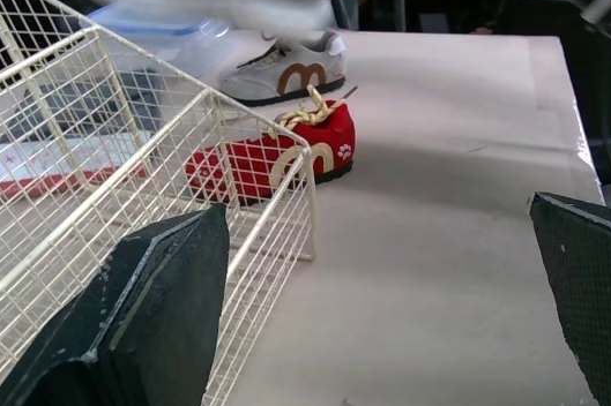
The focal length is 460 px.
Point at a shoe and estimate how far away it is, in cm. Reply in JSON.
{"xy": [275, 77], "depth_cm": 57.4}
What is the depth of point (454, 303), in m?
0.314
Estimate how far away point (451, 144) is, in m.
0.469
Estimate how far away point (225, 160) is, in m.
0.347
